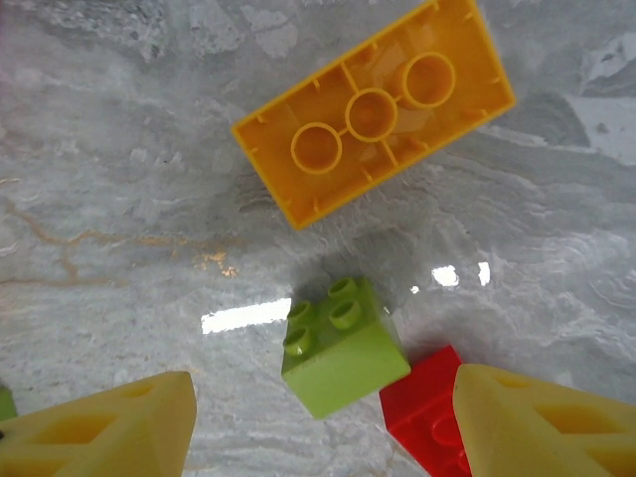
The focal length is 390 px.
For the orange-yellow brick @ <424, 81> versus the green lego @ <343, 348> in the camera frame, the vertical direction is up.
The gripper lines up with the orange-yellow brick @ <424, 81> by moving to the right.
